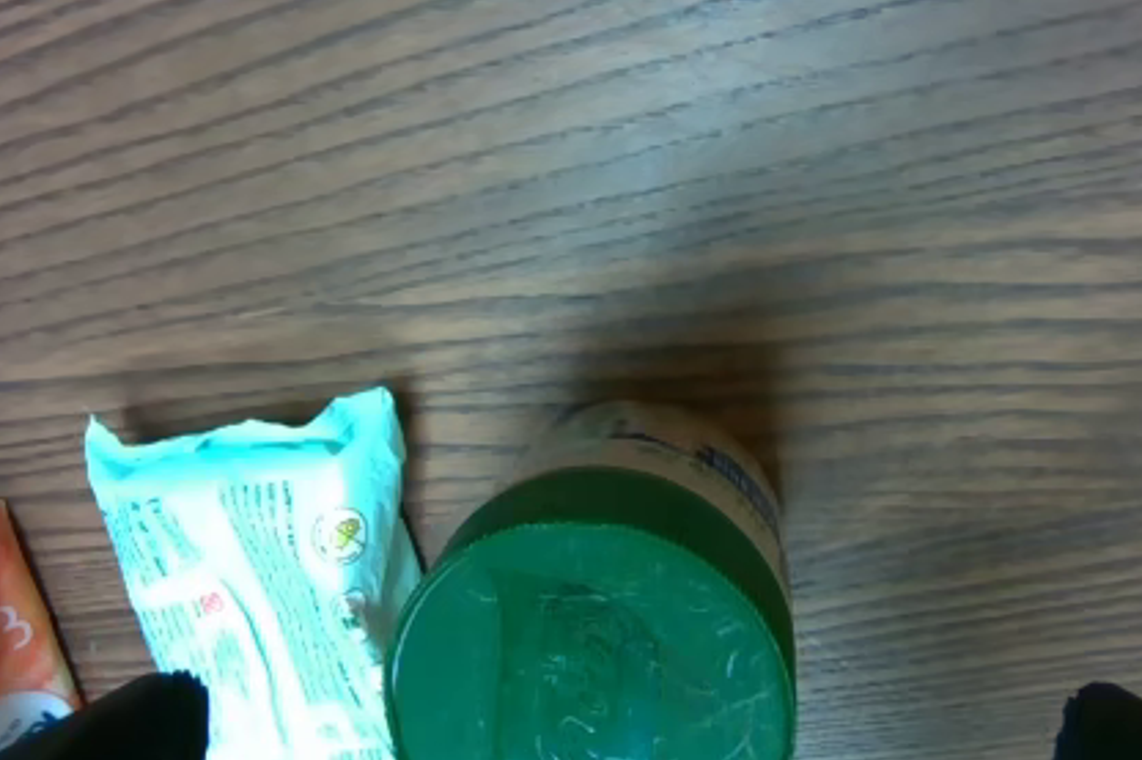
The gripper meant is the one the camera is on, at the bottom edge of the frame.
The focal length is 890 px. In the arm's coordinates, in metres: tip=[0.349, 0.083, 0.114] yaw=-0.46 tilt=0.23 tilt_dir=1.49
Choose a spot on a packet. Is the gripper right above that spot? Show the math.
Packet: at (251, 508)
Spot straight below the gripper: (659, 587)
Offset right in the picture ≈ -0.095 m
Offset up in the picture ≈ -0.013 m, after correcting for the viewing angle (in raw pixels, the point is above the landing spot)
Picture right, in the arm's axes = (cos(yaw), sin(yaw)) = (cos(-0.46), sin(-0.46)) = (0.896, -0.444)
Picture up, in the arm's axes = (-sin(yaw), cos(yaw)) = (0.444, 0.896)
Move = offset right × picture right + offset up × picture up = -0.095 × (0.896, -0.444) + (-0.013) × (0.444, 0.896) = (-0.091, 0.031) m
New position = tip + move = (0.349, 0.083) + (-0.091, 0.031) = (0.258, 0.114) m
Length of the move = √((-0.091)² + 0.031²) = 0.096 m
Lined up (within 0.02 m)? 0.096 ≥ 0.02, so no
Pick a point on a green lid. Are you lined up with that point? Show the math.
Green lid: at (594, 706)
Spot straight below the gripper: (659, 587)
Offset right in the picture ≈ -0.009 m
Offset up in the picture ≈ -0.019 m
Picture right, in the arm's axes = (cos(yaw), sin(yaw)) = (cos(-0.46), sin(-0.46)) = (0.896, -0.444)
Picture up, in the arm's axes = (-sin(yaw), cos(yaw)) = (0.444, 0.896)
Move = offset right × picture right + offset up × picture up = -0.009 × (0.896, -0.444) + (-0.019) × (0.444, 0.896) = (-0.017, -0.013) m
New position = tip + move = (0.349, 0.083) + (-0.017, -0.013) = (0.332, 0.070) m
Length of the move = √((-0.017)² + (-0.013)²) = 0.021 m
Lined up (within 0.02 m)? 0.021 ≥ 0.02, so no
